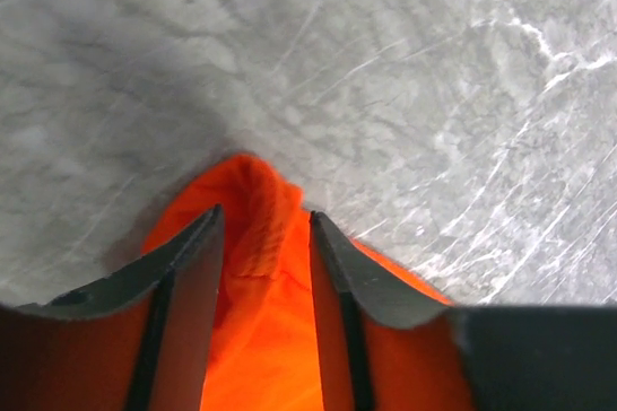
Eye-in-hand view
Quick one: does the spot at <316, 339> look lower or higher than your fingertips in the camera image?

lower

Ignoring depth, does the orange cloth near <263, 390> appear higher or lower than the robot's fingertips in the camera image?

lower

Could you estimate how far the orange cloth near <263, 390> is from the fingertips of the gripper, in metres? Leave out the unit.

0.13

